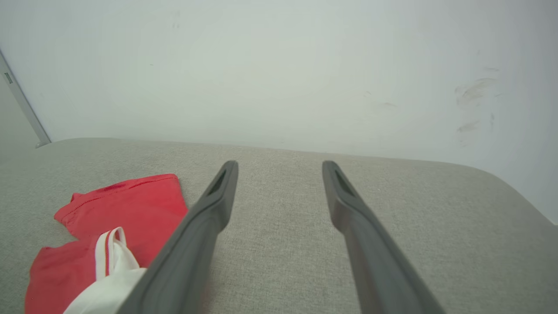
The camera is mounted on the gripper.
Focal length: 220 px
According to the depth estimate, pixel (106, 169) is 40.1 centimetres from the camera.
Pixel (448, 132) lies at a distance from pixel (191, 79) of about 71.3 centimetres.
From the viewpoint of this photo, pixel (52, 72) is 67.3 centimetres away.
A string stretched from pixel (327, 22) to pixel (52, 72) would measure 89.0 centimetres.
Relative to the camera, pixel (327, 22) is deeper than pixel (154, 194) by 17.6 centimetres.
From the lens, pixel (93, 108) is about 71.4 centimetres away.
